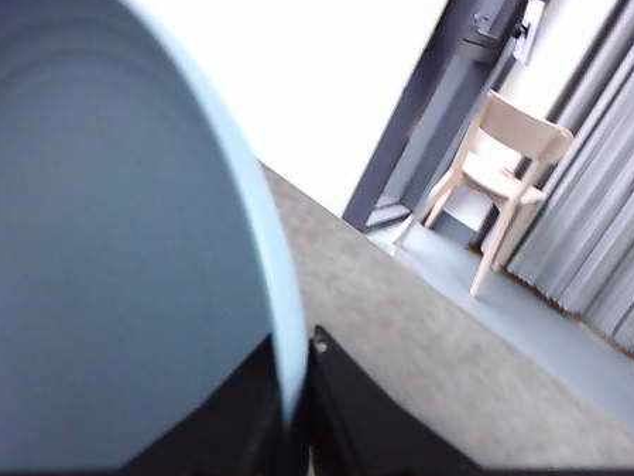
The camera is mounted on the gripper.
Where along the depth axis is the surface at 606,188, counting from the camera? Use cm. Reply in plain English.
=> 305.1 centimetres from the camera.
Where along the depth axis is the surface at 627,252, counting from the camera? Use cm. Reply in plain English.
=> 310.0 centimetres from the camera.
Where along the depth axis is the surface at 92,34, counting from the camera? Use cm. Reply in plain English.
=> 16.5 centimetres from the camera.
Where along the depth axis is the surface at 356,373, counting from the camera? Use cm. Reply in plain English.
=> 11.0 centimetres from the camera.
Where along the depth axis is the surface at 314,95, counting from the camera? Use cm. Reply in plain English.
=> 119.0 centimetres from the camera.
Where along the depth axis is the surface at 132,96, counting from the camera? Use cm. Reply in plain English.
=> 16.5 centimetres from the camera.
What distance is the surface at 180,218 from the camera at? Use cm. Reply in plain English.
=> About 16.3 centimetres from the camera.
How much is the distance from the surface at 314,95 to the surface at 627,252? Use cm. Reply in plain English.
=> approx 243.7 centimetres
